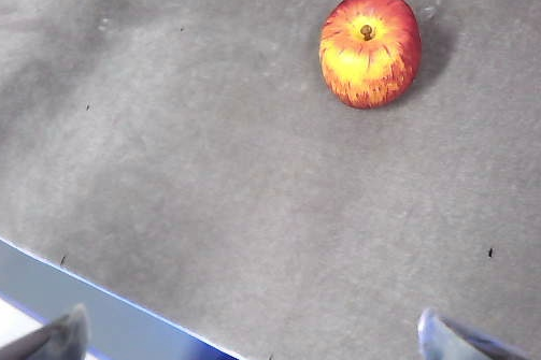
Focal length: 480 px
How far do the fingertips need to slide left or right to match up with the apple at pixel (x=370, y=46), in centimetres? 7.3 cm right
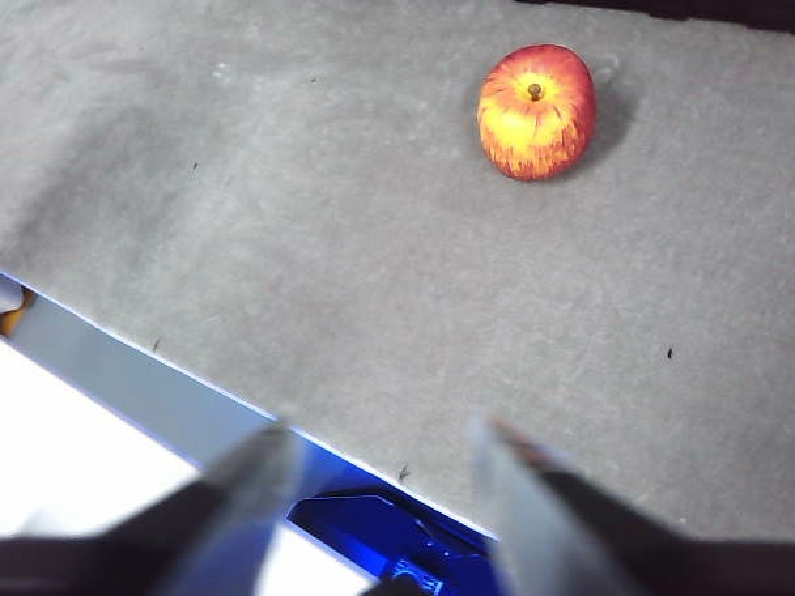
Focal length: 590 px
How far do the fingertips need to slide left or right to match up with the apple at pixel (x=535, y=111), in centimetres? 8.3 cm right
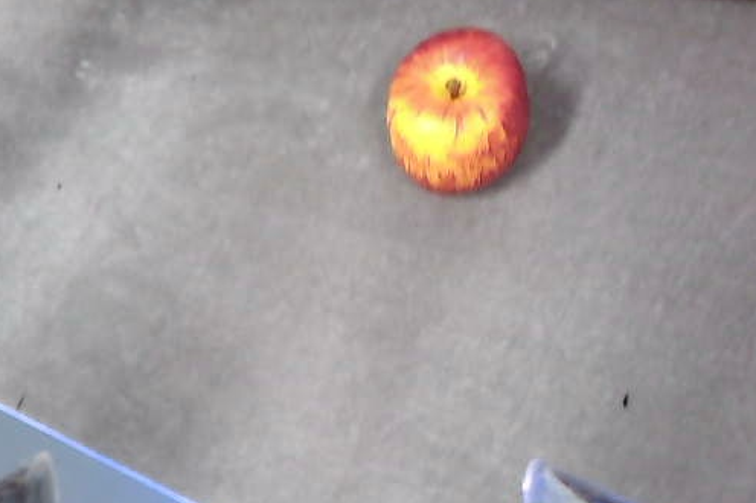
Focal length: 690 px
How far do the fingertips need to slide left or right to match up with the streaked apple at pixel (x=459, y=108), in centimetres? 7.6 cm right
